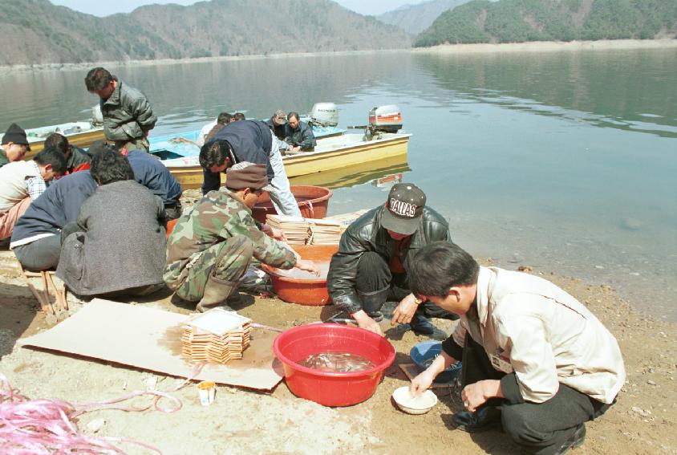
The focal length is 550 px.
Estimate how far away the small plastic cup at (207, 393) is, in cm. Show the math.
Edge pixels: (206, 381), (206, 406)
Physical size ≈ 14.6 cm
Apparent size = 406 - 381 = 25 px
Depth = focal length · physical size / apparent size = 550 · 14.6 / 25 = 321.2 cm
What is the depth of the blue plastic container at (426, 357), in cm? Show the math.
Edge pixels: (412, 362), (461, 362)
Physical size ≈ 34.0 cm
Apparent size = 461 - 412 = 49 px
Depth = focal length · physical size / apparent size = 550 · 34.0 / 49 = 381.6 cm
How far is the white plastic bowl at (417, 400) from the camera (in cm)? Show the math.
Edge pixels: (391, 395), (437, 402)
Physical size ≈ 27.2 cm
Apparent size = √((437 - 391)² + (402 - 395)²) = 47 px
Depth = focal length · physical size / apparent size = 550 · 27.2 / 47 = 318.3 cm
